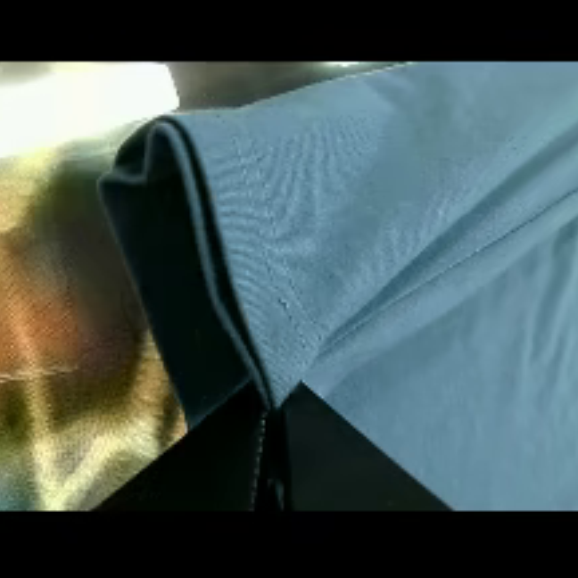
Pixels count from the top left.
Range to the spot at pixel x=113, y=84?
A) 46 millimetres
B) 95 millimetres
C) 416 millimetres
D) 199 millimetres
Answer:
D)
Guess how far the spot at pixel x=78, y=172 is from the lens.
A) 103 millimetres
B) 190 millimetres
Answer:
B)
How far does the spot at pixel x=44, y=86 sit from the spot at pixel x=78, y=113? In mm, please.
Answer:
12 millimetres
How far is the spot at pixel x=78, y=172 to the spot at pixel x=36, y=271?
A) 7 millimetres
B) 32 millimetres
C) 15 millimetres
Answer:
B)
Let me know the depth of the spot at pixel x=54, y=196.
A) 364 millimetres
B) 49 millimetres
C) 95 millimetres
D) 186 millimetres
Answer:
D)
